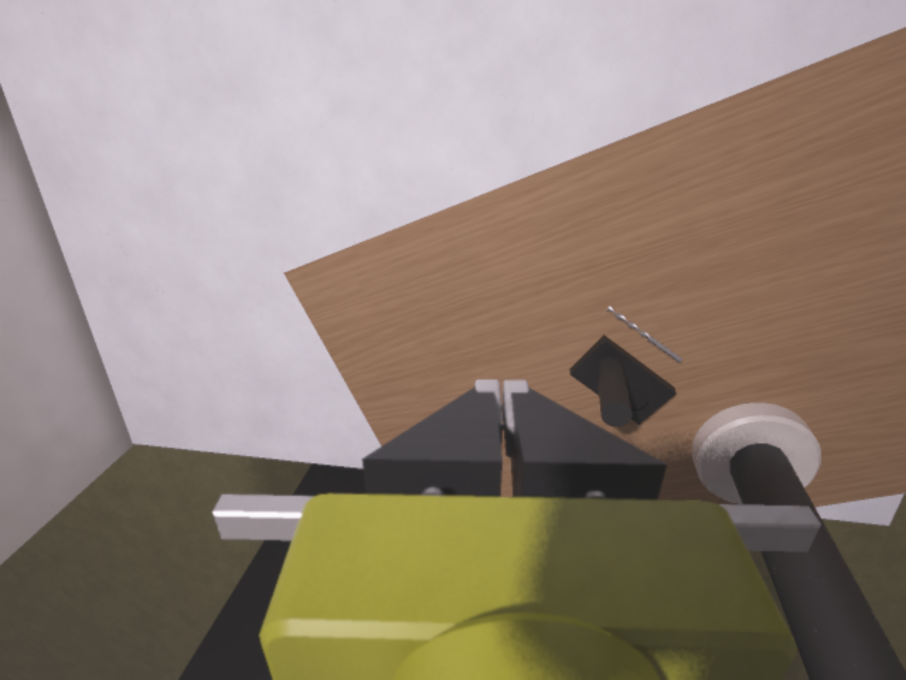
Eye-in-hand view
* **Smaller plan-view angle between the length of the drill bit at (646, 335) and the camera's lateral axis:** 33°
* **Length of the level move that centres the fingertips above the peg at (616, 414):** 6 inches
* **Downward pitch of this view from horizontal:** 61°
